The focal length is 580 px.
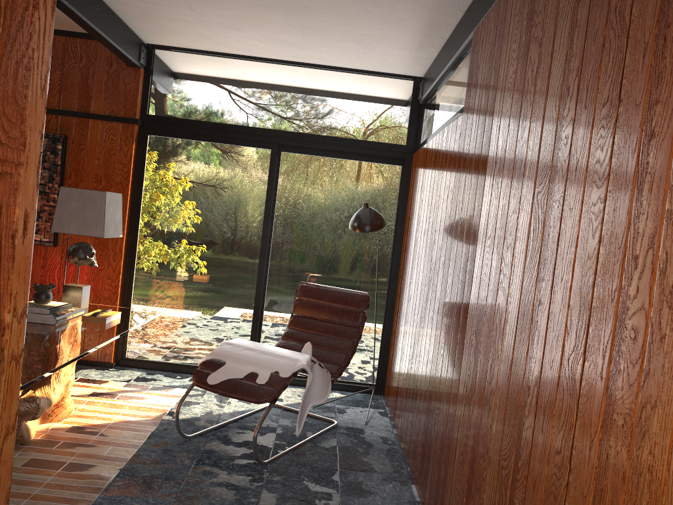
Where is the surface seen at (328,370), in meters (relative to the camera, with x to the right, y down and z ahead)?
(-0.05, 0.77, 3.80)

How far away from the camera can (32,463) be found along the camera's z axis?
2834 mm

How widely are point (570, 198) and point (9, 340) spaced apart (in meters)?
1.31

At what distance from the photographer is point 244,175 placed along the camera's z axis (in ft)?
15.3

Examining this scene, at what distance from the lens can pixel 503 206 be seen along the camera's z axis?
2104mm

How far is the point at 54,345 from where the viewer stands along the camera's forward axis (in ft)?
8.67

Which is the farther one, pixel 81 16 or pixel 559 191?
pixel 81 16

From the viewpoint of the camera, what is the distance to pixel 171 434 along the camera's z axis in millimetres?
3405

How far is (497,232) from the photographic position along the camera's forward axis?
2.14 metres

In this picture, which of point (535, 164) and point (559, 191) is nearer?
point (559, 191)

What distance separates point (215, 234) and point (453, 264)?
243 centimetres

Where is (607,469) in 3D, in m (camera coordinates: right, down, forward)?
(0.55, 0.44, 1.19)

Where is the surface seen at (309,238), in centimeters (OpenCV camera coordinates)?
(-22, -11, 474)

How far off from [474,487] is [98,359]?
11.5ft

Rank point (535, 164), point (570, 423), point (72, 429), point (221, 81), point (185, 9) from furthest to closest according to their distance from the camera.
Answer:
point (221, 81), point (185, 9), point (72, 429), point (535, 164), point (570, 423)

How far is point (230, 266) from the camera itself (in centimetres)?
469

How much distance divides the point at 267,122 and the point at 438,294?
7.54 ft

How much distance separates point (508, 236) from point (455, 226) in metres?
0.83

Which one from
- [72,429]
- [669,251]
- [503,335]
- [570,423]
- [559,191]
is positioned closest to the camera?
[669,251]

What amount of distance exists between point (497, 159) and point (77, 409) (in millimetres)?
2935

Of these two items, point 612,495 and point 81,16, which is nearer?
point 612,495

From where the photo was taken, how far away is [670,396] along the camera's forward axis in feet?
3.32

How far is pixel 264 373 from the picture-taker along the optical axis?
10.6 ft
